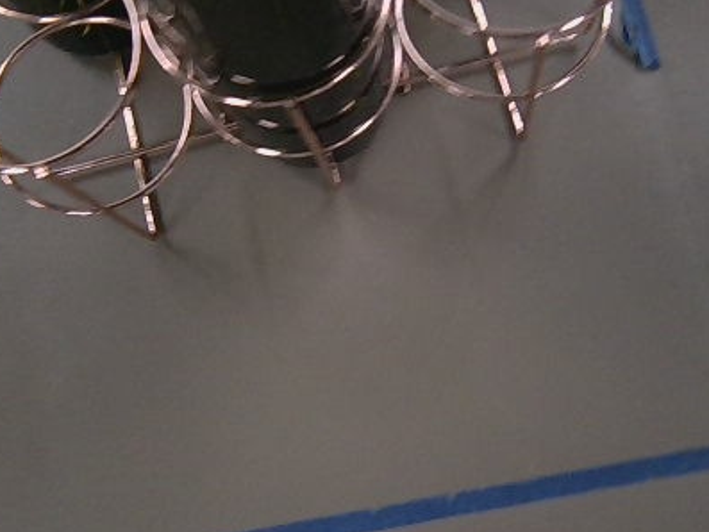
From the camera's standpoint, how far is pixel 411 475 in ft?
1.18

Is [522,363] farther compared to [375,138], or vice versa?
[375,138]

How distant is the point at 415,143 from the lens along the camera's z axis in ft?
1.26

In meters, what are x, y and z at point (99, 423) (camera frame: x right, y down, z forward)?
(-0.113, 0.070, 0.374)

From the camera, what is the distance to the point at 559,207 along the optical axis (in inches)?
14.67

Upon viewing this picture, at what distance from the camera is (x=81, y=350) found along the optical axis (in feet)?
1.25

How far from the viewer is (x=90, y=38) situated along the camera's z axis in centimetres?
39.1

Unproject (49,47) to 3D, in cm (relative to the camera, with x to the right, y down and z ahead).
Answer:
(-15.0, -10.8, 40.8)

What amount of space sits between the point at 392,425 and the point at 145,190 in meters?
0.15

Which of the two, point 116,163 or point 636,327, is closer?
point 636,327

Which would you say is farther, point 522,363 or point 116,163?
point 116,163

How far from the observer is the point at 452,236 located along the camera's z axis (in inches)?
14.75

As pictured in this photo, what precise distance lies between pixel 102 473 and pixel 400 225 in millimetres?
171

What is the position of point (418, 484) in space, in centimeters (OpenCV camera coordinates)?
(2.7, 9.3, 35.7)

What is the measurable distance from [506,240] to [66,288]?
0.20 m

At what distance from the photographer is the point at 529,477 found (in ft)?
1.16

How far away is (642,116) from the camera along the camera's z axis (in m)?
0.38

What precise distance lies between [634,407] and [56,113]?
0.30 meters

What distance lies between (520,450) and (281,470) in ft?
0.34

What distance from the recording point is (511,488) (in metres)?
0.35

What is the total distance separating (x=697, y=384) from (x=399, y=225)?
146mm
